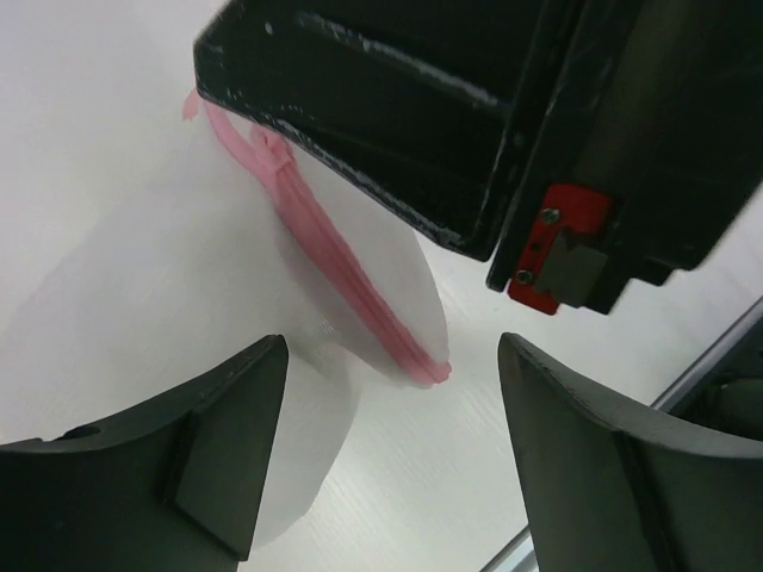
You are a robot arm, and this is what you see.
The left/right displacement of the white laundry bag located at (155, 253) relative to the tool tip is 14.8 centimeters left.
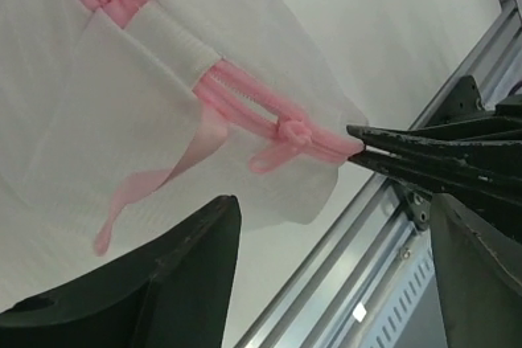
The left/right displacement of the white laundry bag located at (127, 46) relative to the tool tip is 5.8 centimeters left.
